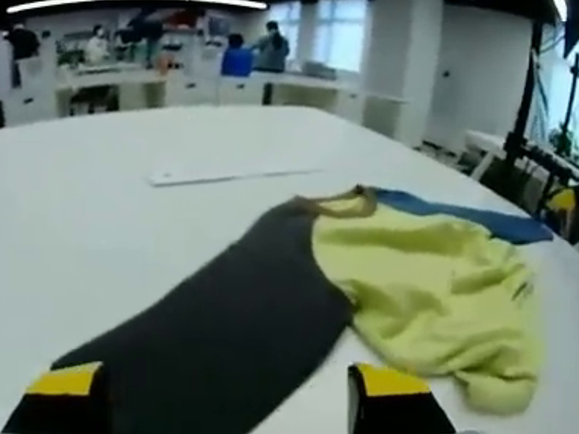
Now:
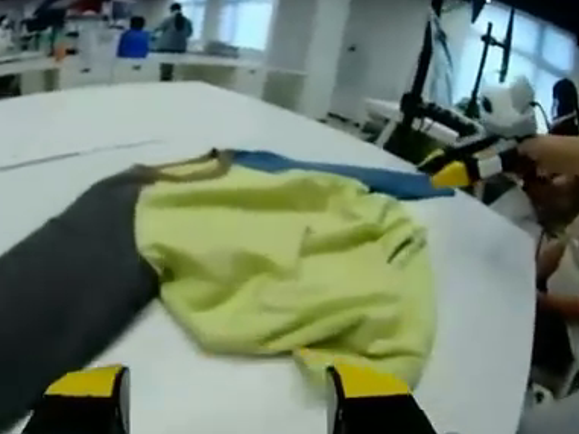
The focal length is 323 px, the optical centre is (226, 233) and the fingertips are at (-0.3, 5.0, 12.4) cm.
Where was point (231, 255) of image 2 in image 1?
[405, 292]
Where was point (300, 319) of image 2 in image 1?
[458, 348]
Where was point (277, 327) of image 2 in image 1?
[444, 353]
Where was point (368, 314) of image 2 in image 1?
[504, 346]
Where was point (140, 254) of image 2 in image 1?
[336, 286]
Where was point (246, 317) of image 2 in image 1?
[422, 345]
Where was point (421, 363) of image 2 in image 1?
[533, 386]
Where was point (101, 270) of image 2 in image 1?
[299, 299]
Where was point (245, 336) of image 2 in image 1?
[423, 360]
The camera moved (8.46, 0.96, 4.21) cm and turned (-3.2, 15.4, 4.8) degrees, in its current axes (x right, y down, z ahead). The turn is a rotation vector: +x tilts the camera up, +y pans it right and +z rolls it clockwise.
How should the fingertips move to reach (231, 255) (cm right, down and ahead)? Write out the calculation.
Same point in image 1: (405, 292)
Lens distortion: too large to triangulate
Depth ~ 23.9 cm
Right of the camera = (x - centre x) * depth / focal length = (231 - 226) * 23.9 / 323 = 0.4 cm
Down from the camera = (y - centre y) * depth / focal length = (255 - 233) * 23.9 / 323 = 1.6 cm
Offset = (right, down, depth) - fingertips = (0.4, 1.6, 23.9) - (-0.3, 5.0, 12.4) = (0.7, -3.4, 11.5) cm
Between the fingers? no
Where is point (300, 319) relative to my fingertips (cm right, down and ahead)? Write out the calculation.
Same point in image 1: (458, 348)
Lens distortion: too large to triangulate
Depth ~ 19.3 cm
Right of the camera ~ 4.6 cm
Down from the camera ~ 5.3 cm
Offset = (right, down, depth) - fingertips = (4.6, 5.3, 19.3) - (-0.3, 5.0, 12.4) = (4.9, 0.3, 6.9) cm
Between the fingers? no
